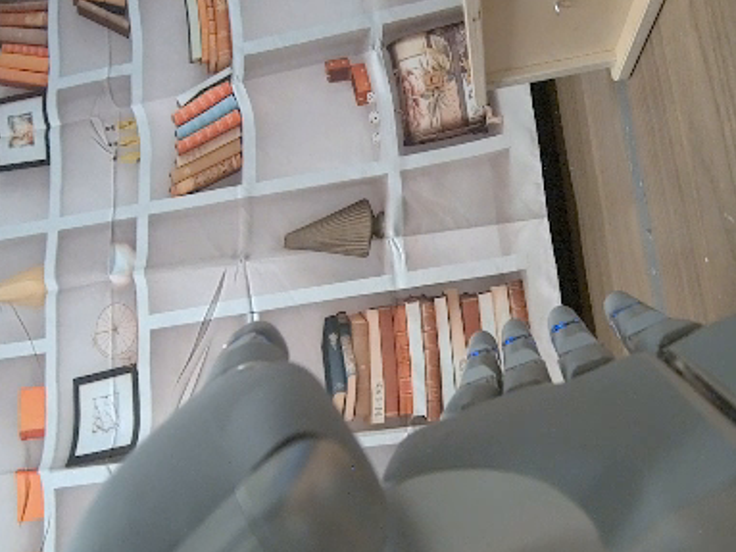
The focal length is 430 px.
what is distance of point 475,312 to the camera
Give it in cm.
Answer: 49cm
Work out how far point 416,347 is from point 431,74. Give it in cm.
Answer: 32cm
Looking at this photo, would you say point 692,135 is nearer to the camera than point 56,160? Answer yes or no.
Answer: yes
